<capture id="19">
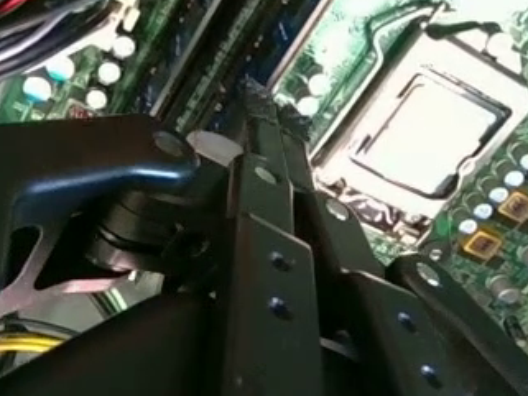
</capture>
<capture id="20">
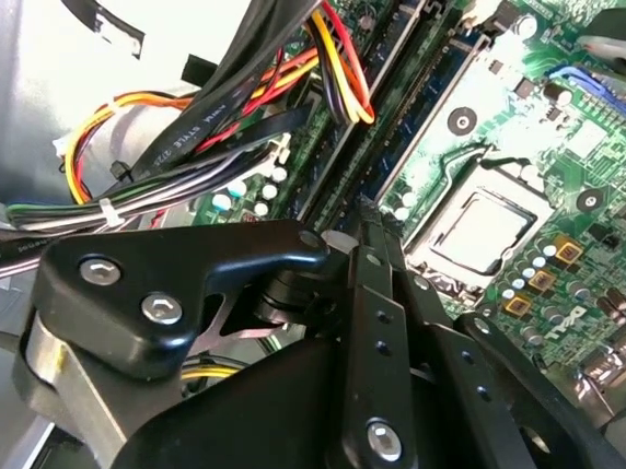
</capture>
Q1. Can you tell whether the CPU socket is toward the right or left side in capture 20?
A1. right

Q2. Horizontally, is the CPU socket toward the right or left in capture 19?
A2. right

